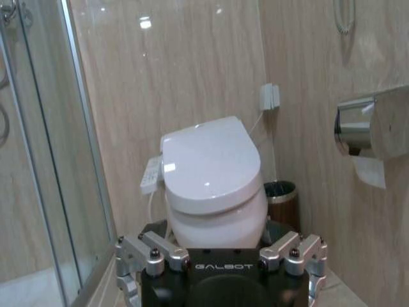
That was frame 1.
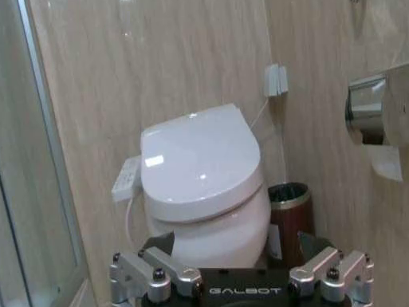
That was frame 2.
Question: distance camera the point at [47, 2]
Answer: I'd estimate 1162 mm.

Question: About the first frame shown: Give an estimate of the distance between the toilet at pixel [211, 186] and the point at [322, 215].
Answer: About 602 mm.

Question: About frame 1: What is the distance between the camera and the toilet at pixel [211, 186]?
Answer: 618 mm, roughly.

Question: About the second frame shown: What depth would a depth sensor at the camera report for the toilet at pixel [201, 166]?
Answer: It's 711 mm away.

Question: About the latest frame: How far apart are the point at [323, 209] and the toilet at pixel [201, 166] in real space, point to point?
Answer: Around 595 mm, point to point.

